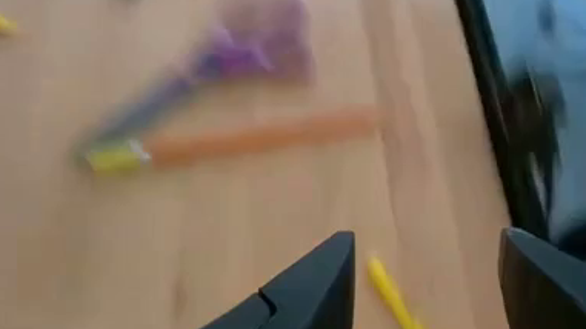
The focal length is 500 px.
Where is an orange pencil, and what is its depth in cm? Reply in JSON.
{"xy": [131, 156], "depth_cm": 30.9}
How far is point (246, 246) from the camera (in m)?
0.309
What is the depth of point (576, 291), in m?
0.074
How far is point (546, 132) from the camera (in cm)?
37.4
